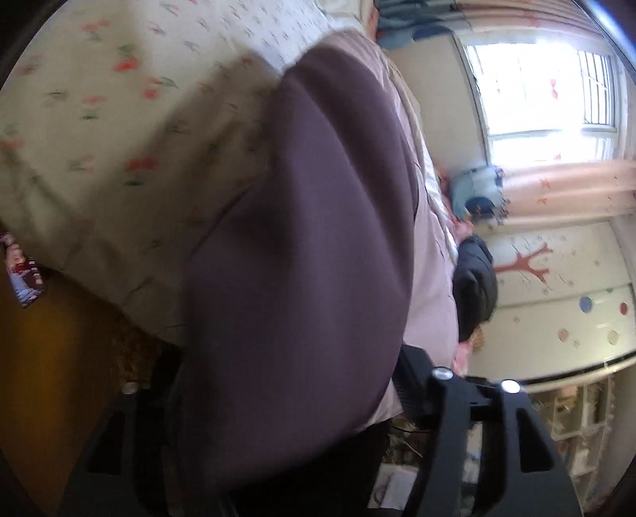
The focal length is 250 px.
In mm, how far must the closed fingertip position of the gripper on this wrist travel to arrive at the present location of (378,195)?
76

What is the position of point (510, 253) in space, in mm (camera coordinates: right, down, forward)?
(1573, -106, 1548)

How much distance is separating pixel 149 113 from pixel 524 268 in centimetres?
216.4

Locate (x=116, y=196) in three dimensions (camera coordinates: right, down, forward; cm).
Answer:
(-9.8, -3.4, 8.6)

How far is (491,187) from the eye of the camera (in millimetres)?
1247

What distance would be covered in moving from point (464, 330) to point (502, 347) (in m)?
0.99

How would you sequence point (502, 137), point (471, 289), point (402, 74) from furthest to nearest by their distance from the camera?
point (502, 137), point (402, 74), point (471, 289)

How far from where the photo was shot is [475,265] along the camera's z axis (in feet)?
2.37

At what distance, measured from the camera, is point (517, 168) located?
1.06 m

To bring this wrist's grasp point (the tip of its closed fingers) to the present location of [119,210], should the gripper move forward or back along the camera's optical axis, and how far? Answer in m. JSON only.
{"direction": "back", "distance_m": 0.042}

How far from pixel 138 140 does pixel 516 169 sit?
1743 millimetres

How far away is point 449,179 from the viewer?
1.43m

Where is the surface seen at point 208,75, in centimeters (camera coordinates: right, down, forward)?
(-7.1, -12.4, 11.2)

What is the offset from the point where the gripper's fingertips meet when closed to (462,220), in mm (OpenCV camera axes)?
(942, -335, 1255)

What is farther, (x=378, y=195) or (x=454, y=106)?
(x=454, y=106)

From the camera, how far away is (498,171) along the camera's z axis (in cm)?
113.2

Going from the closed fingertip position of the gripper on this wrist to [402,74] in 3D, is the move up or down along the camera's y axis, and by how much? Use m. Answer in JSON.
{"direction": "up", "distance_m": 1.024}

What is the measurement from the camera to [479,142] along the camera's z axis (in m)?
1.14

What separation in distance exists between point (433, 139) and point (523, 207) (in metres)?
0.83

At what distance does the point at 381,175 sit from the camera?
107mm

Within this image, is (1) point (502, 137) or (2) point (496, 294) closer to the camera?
(2) point (496, 294)

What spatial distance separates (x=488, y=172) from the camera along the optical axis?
1.19 metres

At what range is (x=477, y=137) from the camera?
43.66 inches

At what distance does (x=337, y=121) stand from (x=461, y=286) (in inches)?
29.90

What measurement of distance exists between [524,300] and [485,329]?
388 mm

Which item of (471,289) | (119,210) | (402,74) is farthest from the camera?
(402,74)

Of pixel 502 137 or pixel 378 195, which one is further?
pixel 502 137
